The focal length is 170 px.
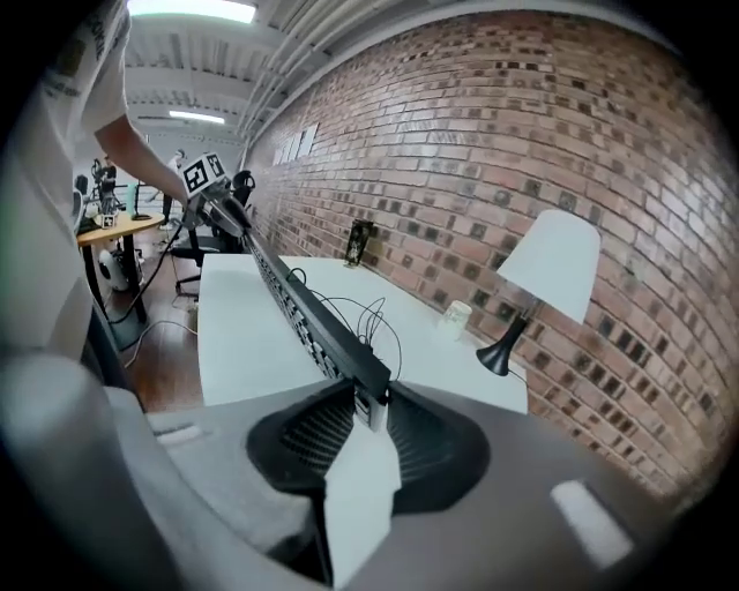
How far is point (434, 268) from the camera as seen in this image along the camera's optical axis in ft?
1.867

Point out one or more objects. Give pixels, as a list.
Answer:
- keyboard [301, 306]

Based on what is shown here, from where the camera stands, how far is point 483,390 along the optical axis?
0.905ft

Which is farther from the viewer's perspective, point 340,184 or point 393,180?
point 340,184

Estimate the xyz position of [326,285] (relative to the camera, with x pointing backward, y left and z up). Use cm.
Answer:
(-48.3, 12.7, 2.5)

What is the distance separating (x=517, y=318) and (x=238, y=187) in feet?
5.722

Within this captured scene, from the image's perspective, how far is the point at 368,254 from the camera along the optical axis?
30.26 inches

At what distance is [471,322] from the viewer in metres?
0.497

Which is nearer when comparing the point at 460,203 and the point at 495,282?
the point at 495,282

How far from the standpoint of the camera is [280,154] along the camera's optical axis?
1.589m

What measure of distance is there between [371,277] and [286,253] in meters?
1.074

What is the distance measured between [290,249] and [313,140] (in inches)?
36.03

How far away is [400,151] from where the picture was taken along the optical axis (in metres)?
0.605

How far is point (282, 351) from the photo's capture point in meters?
0.232

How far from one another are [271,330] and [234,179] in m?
1.489

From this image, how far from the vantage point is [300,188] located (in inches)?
47.09

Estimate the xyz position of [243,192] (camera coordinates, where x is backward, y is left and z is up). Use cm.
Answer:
(-108.0, 101.6, 81.2)

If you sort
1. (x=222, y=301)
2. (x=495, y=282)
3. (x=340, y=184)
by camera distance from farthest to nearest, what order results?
(x=340, y=184), (x=495, y=282), (x=222, y=301)
